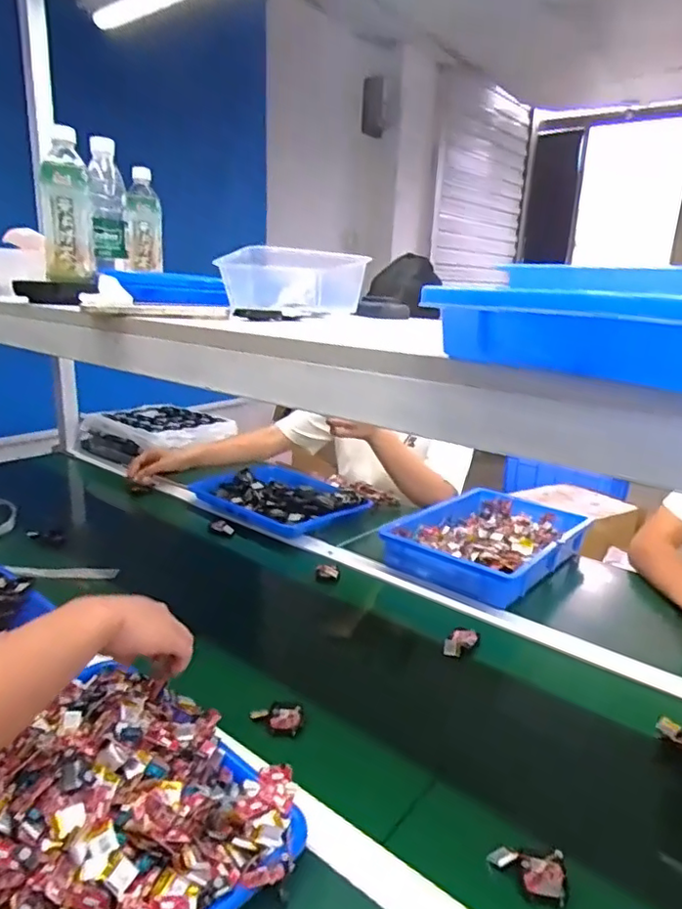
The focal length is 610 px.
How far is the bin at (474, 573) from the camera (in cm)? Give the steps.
Edge pixels: (394, 520), (560, 568)
Real span ≈ 31.2 cm
Span in the image = √((560 - 394)² + (568 - 520)²) = 173 px
Distance = focal length · real span / span in the image = 610 · 31.2 / 173 = 110.0 cm
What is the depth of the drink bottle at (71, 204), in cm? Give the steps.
Edge pixels: (59, 124), (72, 284)
Real span ≈ 21.4 cm
Span in the image = √((72 - 59)² + (284 - 124)²) = 161 px
Distance = focal length · real span / span in the image = 610 · 21.4 / 161 = 81.1 cm
